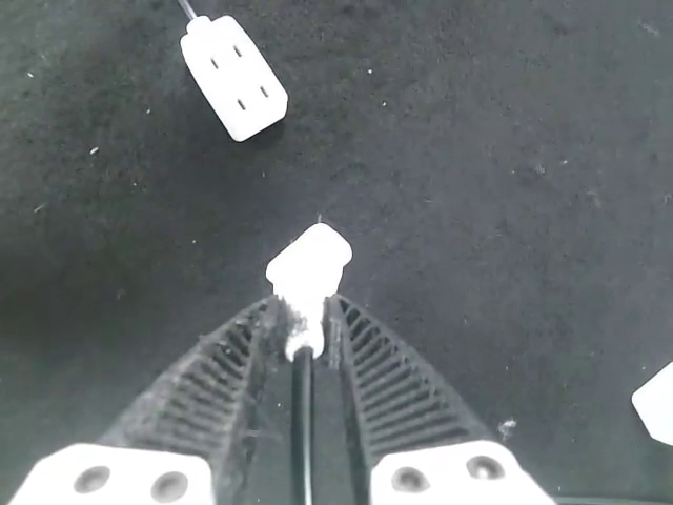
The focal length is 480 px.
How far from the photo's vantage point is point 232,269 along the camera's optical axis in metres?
0.226

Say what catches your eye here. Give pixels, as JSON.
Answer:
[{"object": "plug", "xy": [308, 277]}]

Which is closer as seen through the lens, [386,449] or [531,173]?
[386,449]

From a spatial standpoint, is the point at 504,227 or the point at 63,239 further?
the point at 504,227

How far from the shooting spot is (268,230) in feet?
0.758

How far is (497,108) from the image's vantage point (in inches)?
10.23

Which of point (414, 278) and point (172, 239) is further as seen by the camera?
point (414, 278)

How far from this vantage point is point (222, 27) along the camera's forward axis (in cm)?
21.8

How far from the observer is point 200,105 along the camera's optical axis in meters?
0.229

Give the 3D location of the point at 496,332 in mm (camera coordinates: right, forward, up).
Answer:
(87, 251, -45)

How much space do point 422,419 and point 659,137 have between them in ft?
0.907

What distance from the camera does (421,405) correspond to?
0.091m

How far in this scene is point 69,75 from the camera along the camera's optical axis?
21.8 cm

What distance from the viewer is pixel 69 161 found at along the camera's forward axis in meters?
0.216

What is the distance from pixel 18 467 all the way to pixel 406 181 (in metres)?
0.219

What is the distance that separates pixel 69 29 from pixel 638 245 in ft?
1.031

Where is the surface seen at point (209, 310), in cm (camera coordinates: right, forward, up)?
(-5.6, 22.2, -3.0)
